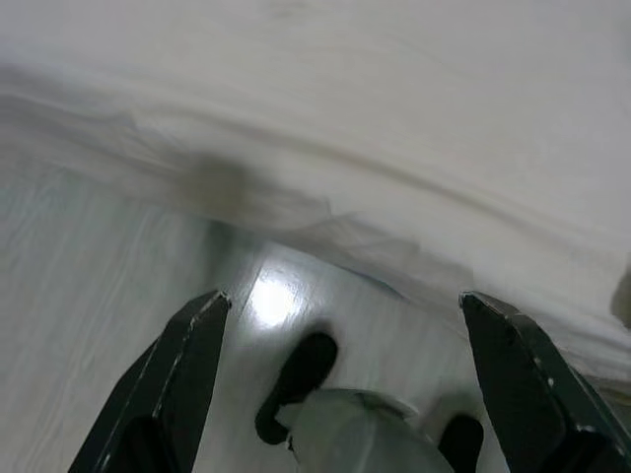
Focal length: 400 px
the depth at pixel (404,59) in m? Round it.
about 0.26 meters
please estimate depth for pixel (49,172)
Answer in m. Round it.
about 0.63 meters
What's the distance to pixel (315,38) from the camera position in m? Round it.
about 0.25 meters
